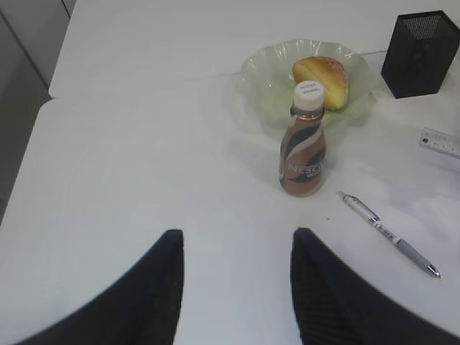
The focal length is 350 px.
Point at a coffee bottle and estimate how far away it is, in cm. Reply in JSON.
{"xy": [302, 154], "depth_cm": 41.5}
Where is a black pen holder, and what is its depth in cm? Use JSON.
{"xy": [425, 51], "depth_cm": 51.6}
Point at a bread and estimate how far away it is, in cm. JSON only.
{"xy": [322, 75], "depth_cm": 55.1}
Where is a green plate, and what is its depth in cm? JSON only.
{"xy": [266, 86], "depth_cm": 61.3}
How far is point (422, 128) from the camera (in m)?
0.54
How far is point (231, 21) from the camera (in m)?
0.79
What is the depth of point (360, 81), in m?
0.56
